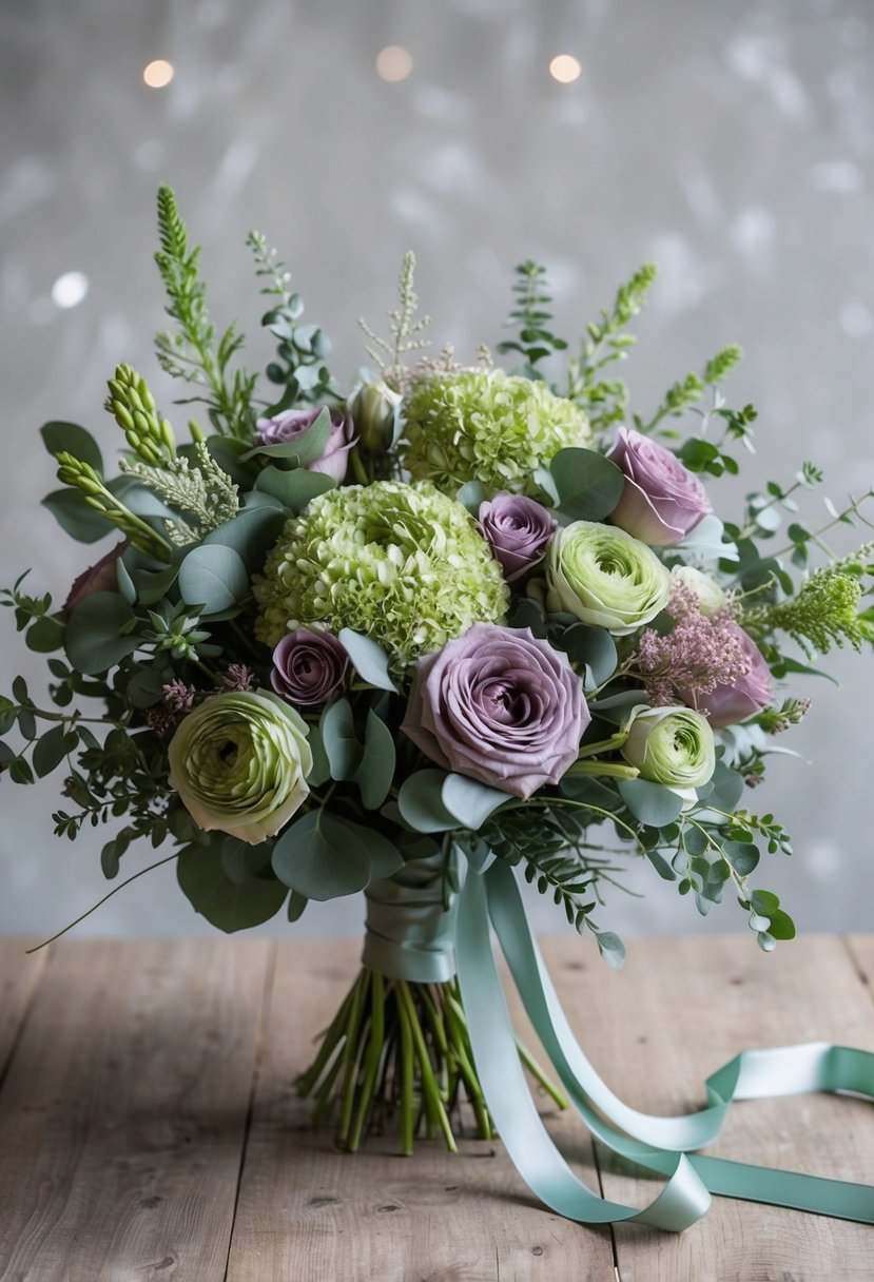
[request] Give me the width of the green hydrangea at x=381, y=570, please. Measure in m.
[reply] 0.120 m.
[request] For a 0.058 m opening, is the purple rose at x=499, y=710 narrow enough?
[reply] No.
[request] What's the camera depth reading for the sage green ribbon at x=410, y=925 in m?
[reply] 1.076 m.
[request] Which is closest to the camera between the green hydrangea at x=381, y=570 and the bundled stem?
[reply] The green hydrangea.
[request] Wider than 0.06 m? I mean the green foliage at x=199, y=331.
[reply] No.
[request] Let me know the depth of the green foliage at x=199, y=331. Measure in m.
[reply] 1.088 m.
